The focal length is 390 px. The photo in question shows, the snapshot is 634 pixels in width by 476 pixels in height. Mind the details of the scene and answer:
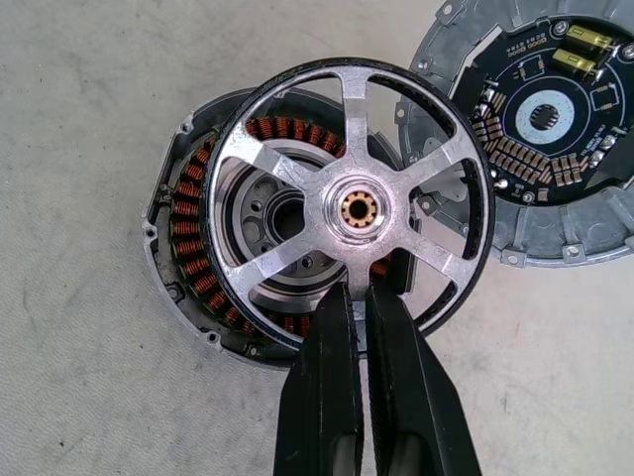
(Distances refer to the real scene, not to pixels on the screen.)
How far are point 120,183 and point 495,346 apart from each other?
0.179 metres

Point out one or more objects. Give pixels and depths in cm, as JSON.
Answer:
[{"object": "motor housing", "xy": [188, 232], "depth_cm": 12.8}, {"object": "spoked rotor", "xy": [355, 208], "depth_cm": 9.3}]

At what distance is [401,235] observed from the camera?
0.306 feet

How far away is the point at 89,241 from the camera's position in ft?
0.448

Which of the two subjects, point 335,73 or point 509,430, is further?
point 509,430

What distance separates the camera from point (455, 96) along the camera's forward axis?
0.133 metres

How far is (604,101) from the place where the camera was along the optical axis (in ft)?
0.384

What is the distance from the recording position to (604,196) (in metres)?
0.119

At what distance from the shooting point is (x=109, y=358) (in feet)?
0.437

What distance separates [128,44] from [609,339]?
0.938 feet

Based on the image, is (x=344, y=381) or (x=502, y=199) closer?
(x=344, y=381)

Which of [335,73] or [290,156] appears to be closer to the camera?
[335,73]

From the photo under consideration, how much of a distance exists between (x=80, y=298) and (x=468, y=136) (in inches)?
5.16

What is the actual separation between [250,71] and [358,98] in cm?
10.4

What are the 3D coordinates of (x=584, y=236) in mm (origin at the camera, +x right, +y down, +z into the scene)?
(87, -1, 123)

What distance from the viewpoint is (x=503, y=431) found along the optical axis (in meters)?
0.175

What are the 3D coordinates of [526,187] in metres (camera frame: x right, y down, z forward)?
(0.071, -0.017, 0.129)

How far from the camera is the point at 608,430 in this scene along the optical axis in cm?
20.0
